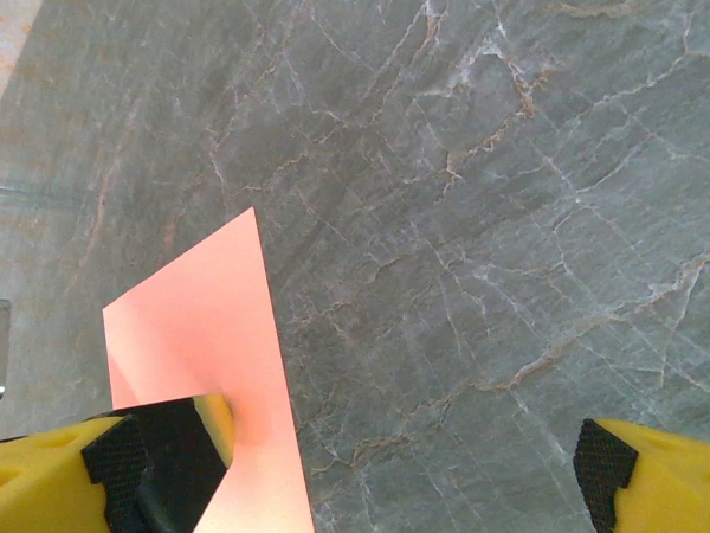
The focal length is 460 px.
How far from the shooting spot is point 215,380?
242 millimetres

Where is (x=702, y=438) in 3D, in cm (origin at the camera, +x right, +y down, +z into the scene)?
(8.2, 4.1, 10.8)

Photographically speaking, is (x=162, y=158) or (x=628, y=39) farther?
(x=162, y=158)

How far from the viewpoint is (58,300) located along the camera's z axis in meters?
0.412

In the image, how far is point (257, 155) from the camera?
22.5 centimetres

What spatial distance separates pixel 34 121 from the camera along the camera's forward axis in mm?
479

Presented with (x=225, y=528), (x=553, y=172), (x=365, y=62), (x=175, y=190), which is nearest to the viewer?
(x=553, y=172)

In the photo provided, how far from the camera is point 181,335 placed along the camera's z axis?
0.267 metres

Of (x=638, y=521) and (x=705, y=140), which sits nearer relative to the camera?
(x=638, y=521)

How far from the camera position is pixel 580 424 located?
0.412 feet

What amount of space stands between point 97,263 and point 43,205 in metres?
0.156

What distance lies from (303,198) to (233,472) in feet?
0.458

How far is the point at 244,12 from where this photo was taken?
237mm

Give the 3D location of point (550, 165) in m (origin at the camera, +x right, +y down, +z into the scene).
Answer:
(0.057, -0.029, 0.133)

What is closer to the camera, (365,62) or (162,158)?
(365,62)

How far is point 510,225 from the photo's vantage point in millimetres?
141

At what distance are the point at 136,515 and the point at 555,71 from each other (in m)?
0.211

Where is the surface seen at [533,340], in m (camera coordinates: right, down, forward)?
(0.052, 0.022, 0.135)

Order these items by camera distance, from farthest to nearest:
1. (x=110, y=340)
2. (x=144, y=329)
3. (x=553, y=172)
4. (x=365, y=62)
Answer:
(x=110, y=340), (x=144, y=329), (x=365, y=62), (x=553, y=172)

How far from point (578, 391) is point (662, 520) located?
5.9 centimetres

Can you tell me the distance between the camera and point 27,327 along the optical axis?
46.9 centimetres

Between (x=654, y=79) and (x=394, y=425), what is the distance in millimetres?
132

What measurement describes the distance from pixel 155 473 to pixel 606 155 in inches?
7.42
